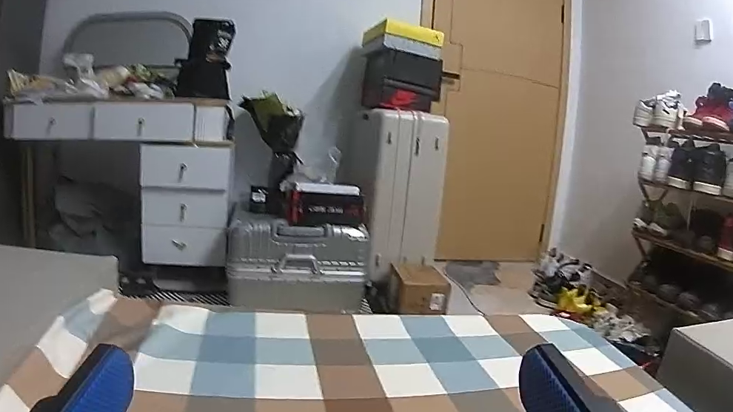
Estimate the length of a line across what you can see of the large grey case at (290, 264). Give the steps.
True size ≈ 46.4 cm
Endpoints: (227, 259), (365, 272)
Size in the image = √((365 − 227)² + (272 − 259)²) = 139 px
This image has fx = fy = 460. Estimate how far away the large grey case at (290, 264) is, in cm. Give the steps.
Depth = focal length × true size / size in the image = 460 × 46.4 / 139 = 153.6 cm
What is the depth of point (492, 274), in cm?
220.3
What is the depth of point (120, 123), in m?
1.542
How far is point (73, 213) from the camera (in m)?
1.737
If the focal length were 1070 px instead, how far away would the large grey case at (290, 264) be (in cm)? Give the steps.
Depth = focal length × true size / size in the image = 1070 × 46.4 / 139 = 357.2 cm
